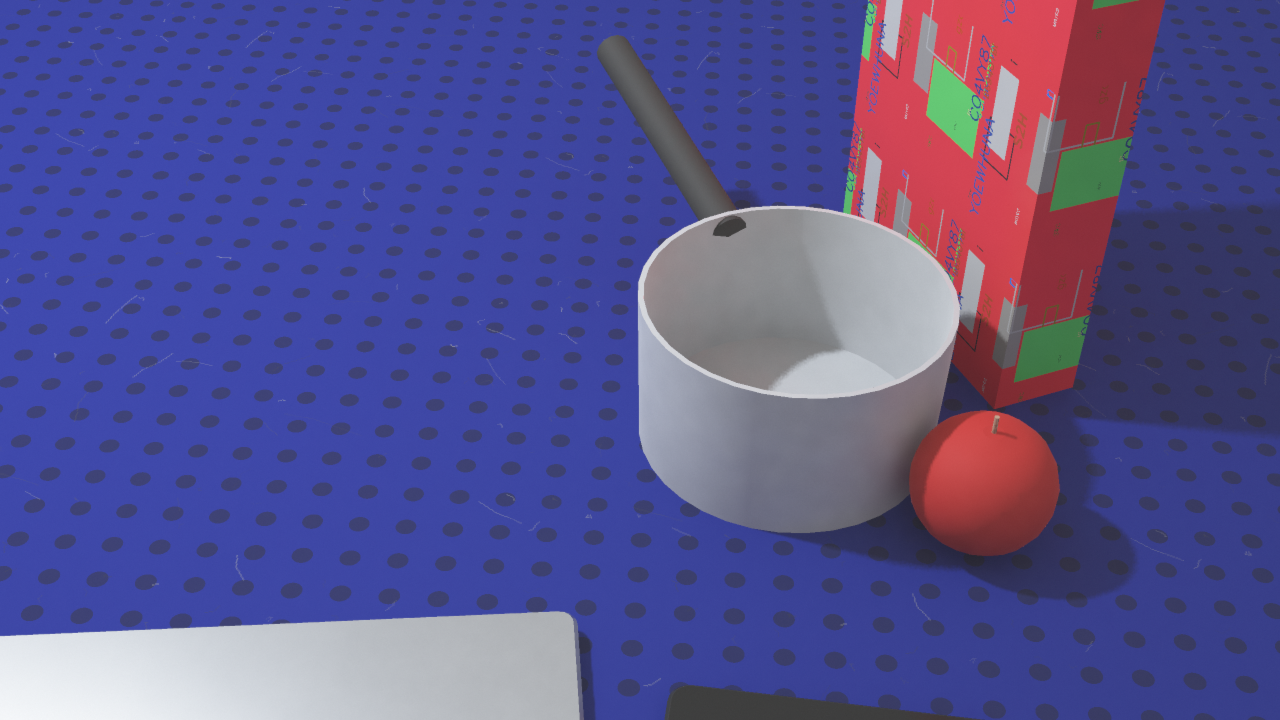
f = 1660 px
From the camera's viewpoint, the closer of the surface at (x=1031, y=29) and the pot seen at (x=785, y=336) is the surface at (x=1031, y=29).
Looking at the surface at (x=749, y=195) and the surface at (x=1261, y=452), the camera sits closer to the surface at (x=1261, y=452).
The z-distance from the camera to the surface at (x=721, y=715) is 77 centimetres.
